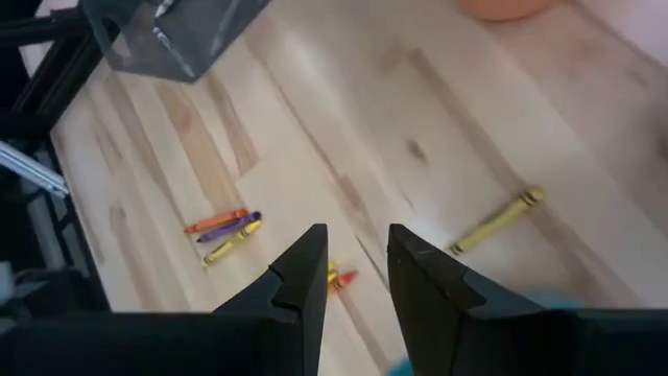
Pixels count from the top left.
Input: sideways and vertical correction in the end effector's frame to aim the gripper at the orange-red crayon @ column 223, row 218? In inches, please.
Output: 4.9 in left; 4.0 in down
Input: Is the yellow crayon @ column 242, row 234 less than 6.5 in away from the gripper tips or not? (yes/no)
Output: no
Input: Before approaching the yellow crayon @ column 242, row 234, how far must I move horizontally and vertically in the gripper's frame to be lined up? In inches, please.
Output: 4.0 in left; 4.4 in down
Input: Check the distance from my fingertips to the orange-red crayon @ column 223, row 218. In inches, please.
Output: ~10.9 in
